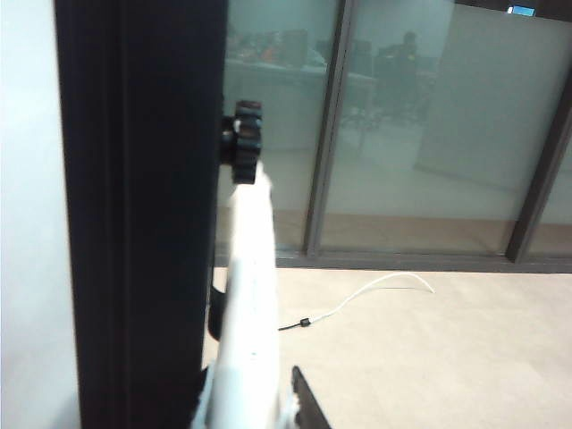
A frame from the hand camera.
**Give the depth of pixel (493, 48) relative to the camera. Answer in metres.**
Around 1.45 meters

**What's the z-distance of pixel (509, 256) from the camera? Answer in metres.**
Around 1.88 meters

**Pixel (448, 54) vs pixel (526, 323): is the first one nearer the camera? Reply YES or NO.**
YES

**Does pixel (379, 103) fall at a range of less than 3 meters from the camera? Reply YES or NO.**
YES

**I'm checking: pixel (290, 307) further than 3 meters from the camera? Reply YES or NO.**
NO

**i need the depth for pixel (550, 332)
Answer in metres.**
Around 1.67 meters

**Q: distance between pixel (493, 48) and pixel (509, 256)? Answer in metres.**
Around 0.94 meters

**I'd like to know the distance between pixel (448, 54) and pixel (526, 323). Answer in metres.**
Around 1.14 meters

